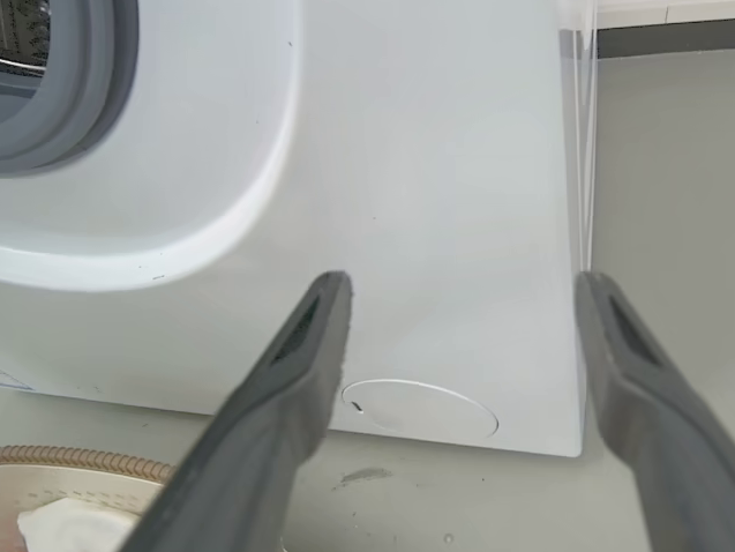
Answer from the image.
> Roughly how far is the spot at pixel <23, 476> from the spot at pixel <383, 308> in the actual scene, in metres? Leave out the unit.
0.31
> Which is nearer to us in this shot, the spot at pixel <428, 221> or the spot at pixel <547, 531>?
spot at pixel <428, 221>
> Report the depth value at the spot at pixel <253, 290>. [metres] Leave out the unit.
0.33
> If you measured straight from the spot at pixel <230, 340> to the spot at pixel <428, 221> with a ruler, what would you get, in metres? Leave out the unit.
0.20
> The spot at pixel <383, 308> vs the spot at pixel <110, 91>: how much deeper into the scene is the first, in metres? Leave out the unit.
0.05
